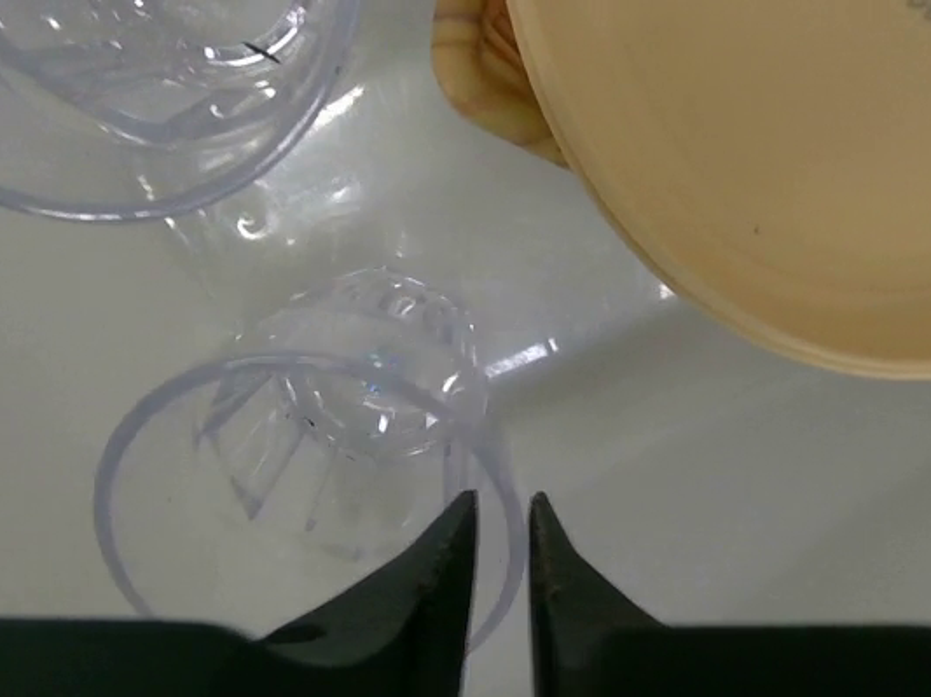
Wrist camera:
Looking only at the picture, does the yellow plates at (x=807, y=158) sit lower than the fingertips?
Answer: Nope.
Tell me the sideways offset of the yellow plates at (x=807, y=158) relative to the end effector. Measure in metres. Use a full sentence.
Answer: The lateral shift required before the jaws line up with the yellow plates at (x=807, y=158) is 0.07 metres to the right.
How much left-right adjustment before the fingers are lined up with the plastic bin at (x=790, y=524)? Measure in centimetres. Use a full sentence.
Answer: Relative to the jaws, the side-to-side position of the plastic bin at (x=790, y=524) is 11 centimetres to the right.
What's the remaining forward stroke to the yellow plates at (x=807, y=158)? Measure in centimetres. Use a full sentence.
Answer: Along the gripper's pointing direction, the yellow plates at (x=807, y=158) lies ahead of the fingertips by 7 centimetres.
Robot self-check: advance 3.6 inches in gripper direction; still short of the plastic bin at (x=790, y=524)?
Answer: nope
